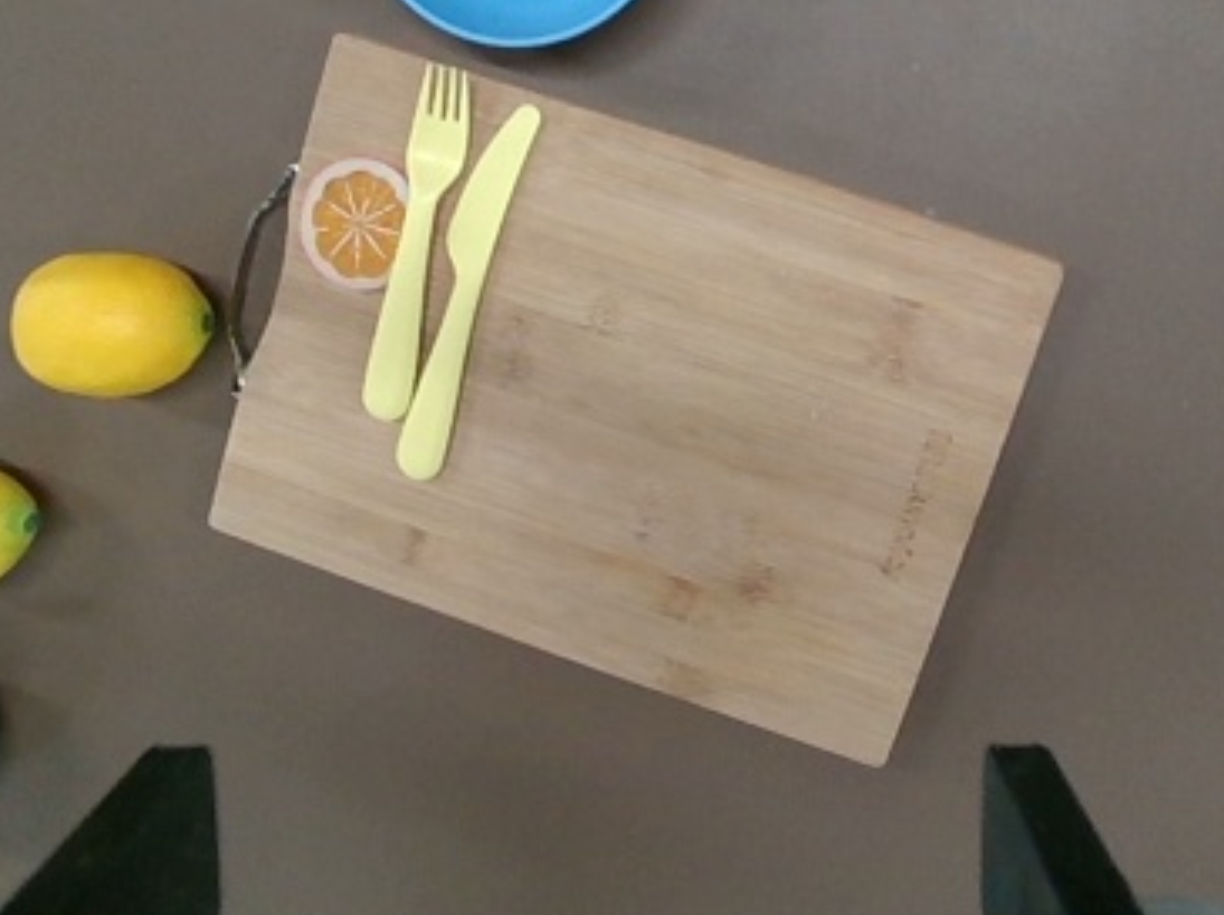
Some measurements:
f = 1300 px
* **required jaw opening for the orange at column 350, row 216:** 4.6 centimetres.
